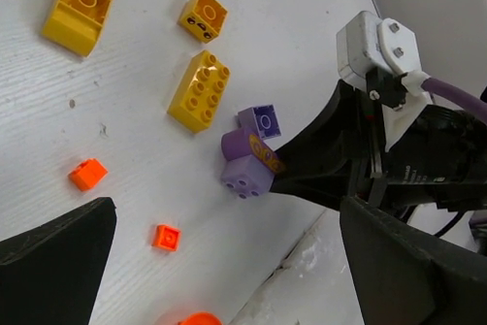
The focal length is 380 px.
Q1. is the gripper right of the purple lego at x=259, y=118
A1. no

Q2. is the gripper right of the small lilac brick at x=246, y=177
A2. no

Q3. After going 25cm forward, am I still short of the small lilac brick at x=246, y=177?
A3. no

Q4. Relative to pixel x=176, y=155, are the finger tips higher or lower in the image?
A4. lower

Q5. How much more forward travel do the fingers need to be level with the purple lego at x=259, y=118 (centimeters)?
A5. 17cm

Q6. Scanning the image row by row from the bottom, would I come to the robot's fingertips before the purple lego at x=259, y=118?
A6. yes

